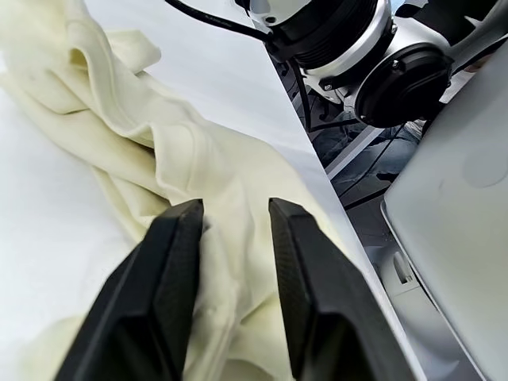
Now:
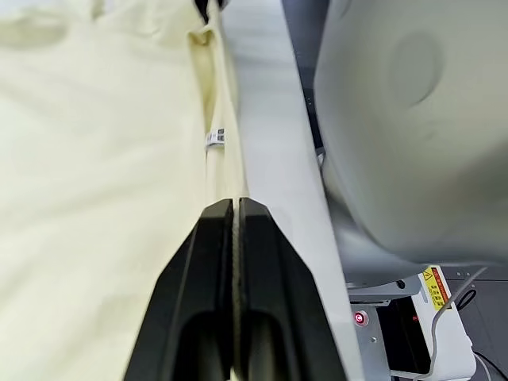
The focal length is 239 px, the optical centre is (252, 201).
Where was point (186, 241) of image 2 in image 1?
on the gripper
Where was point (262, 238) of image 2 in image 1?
on the gripper
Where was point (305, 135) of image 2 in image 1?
[348, 241]
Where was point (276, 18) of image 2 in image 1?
[284, 107]
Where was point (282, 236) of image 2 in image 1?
on the gripper
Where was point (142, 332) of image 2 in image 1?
on the gripper
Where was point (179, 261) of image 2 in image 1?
on the gripper
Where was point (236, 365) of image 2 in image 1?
on the gripper
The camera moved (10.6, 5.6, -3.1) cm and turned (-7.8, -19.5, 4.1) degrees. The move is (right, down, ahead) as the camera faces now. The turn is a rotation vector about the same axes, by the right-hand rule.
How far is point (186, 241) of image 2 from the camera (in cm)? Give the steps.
In image 1: it moves with the camera, so can't triangulate
Estimated depth ≈ 6.8 cm
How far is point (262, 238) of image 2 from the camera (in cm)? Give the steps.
In image 1: it moves with the camera, so can't triangulate
Estimated depth ≈ 6.8 cm
